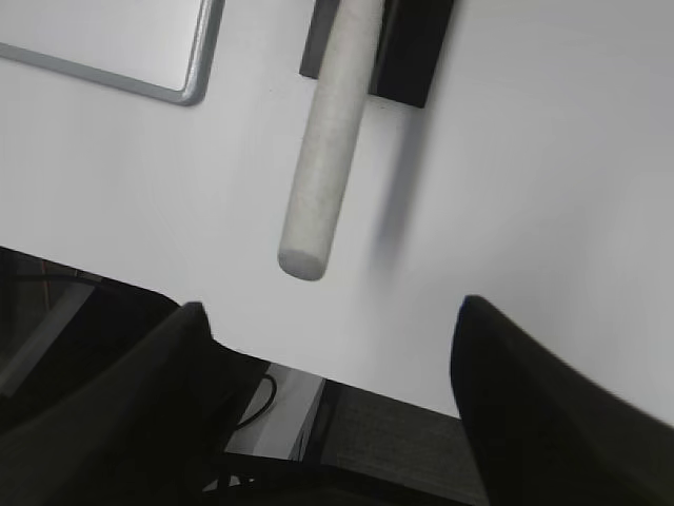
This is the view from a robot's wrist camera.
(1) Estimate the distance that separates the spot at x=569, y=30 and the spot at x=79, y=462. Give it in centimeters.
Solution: ~31.6cm.
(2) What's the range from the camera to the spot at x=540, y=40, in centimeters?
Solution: ~29.7cm.
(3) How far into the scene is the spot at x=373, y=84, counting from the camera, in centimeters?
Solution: ~30.4cm.
